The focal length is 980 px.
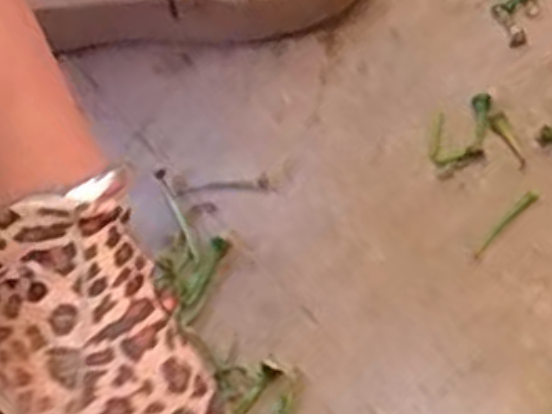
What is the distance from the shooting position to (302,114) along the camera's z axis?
21.83 inches

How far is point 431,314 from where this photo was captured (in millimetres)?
488

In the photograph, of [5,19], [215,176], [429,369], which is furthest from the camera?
[215,176]

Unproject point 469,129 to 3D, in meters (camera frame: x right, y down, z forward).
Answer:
(0.104, -0.042, 0.521)

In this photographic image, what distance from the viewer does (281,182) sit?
538 millimetres

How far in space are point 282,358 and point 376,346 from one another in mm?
46

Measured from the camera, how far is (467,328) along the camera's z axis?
48.0 cm

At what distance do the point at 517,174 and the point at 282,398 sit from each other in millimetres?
164

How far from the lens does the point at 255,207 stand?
537mm

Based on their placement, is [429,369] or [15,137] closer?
[15,137]

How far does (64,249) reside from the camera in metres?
0.326

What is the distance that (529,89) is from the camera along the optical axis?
1.708 ft

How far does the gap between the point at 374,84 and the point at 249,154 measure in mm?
80

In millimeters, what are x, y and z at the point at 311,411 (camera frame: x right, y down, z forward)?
(18, 98, 484)

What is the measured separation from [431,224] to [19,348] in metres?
0.242

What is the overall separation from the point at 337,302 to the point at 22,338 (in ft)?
0.689

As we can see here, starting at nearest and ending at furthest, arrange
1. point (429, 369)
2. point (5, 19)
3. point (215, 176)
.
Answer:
1. point (5, 19)
2. point (429, 369)
3. point (215, 176)

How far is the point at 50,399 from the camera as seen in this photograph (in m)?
0.318

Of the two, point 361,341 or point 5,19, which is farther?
point 361,341

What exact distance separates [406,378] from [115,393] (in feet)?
0.638

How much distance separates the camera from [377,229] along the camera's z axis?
20.23 inches

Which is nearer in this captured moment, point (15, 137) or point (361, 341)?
point (15, 137)

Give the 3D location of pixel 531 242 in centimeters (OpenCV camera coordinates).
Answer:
(12.9, 1.9, 48.7)
